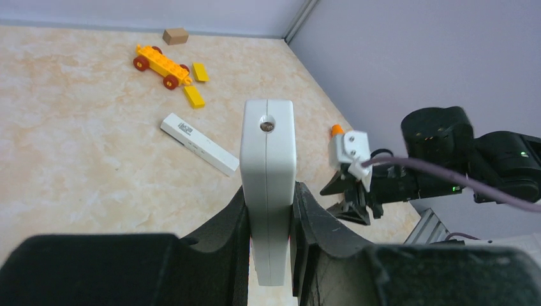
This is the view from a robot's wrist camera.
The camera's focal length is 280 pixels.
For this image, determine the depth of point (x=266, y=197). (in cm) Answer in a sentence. From the viewpoint of this photo, point (x=266, y=197) is 10.5 cm away.
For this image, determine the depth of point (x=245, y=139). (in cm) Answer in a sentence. From the viewpoint of this photo, point (x=245, y=139) is 9.8 cm away.
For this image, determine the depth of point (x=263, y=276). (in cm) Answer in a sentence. From the viewpoint of this photo, point (x=263, y=276) is 16.2 cm away.
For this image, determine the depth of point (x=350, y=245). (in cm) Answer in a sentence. From the viewpoint of this photo, point (x=350, y=245) is 7.0 cm away.
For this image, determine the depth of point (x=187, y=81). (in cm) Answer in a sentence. From the viewpoint of this photo, point (x=187, y=81) is 55.7 cm away.
